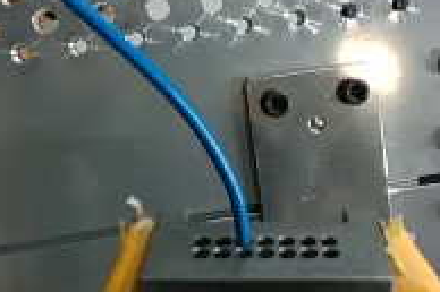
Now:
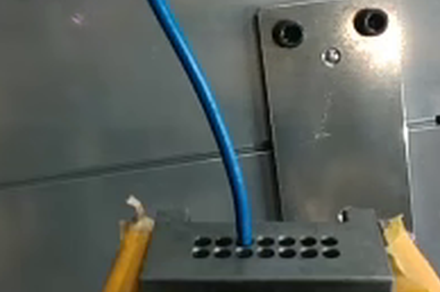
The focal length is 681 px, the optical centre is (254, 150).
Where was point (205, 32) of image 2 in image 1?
[196, 103]
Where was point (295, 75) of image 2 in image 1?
[282, 142]
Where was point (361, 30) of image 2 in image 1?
[343, 99]
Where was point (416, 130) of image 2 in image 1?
[398, 190]
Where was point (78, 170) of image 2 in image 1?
[76, 235]
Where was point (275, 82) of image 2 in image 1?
[263, 148]
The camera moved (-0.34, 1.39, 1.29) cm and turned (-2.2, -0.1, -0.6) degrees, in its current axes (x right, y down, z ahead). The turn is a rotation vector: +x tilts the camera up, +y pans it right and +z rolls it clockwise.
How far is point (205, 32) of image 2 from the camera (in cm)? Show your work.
Match in image 1: (196, 103)
Lens distortion: small
With the camera's turn undone = (196, 103) rotated by (2.2, 0.1, 0.6) degrees = (198, 76)
Shift in y = 76 - 32 = 44 px
Pixels from centre = 76 - 150 = -74 px
Depth = (focal length * move down - pixels from centre * move ahead) / shift = (681 * 1.39 - (-74) * 1.29) / 44 = (946.59 - (-95.46)) / 44 = 1042.05 / 44 = 23.7 cm
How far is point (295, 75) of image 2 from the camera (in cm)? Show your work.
Match in image 1: (282, 142)
Lens distortion: small
With the camera's turn undone = (282, 142) rotated by (2.2, 0.1, 0.6) degrees = (283, 116)
Shift in y = 116 - 75 = 41 px
Pixels from centre = 116 - 150 = -34 px
Depth = (focal length * move down - pixels from centre * move ahead) / shift = (681 * 1.39 - (-34) * 1.29) / 41 = (946.59 - (-43.86)) / 41 = 990.45 / 41 = 24.2 cm
